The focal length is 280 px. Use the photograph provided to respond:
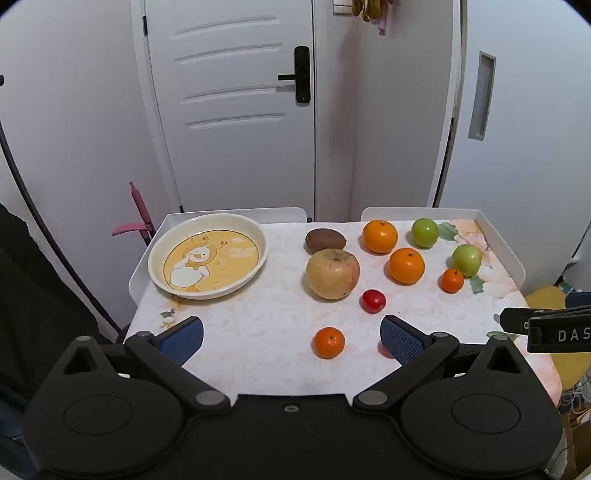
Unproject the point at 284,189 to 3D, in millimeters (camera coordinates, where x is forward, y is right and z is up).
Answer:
(1408, -43, 348)

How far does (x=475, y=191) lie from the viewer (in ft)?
1.77

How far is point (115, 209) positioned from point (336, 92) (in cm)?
106.3

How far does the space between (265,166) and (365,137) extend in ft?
1.72

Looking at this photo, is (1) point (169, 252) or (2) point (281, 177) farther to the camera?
(2) point (281, 177)

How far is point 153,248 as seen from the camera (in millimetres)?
420

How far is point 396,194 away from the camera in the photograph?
30.26 inches

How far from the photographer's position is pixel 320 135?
1.21 m

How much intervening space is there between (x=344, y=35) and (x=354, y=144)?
540mm

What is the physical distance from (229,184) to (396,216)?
1064 millimetres

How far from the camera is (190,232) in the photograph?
483 millimetres

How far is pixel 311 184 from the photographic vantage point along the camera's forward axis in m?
1.39

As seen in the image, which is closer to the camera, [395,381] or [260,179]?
[395,381]

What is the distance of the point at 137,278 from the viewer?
377 millimetres

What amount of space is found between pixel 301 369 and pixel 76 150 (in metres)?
0.94

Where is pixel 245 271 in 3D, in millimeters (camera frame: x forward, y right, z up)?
(419, -72, -23)

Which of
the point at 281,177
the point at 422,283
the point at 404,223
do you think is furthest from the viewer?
the point at 281,177

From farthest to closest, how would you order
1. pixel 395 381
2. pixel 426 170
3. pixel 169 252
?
pixel 426 170 → pixel 169 252 → pixel 395 381

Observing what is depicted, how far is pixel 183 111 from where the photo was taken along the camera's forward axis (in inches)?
43.47

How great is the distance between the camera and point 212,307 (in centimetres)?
37.4

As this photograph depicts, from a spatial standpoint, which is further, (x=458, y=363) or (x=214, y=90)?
(x=214, y=90)

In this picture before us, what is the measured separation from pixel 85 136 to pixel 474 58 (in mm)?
1122

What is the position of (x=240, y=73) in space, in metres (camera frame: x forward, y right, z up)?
(1.004, -0.228, 0.808)
